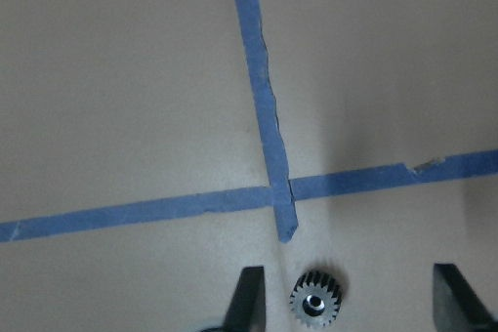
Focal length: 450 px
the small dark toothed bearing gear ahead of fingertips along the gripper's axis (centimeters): 3.8
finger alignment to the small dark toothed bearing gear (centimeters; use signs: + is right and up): (-1.1, -2.2)
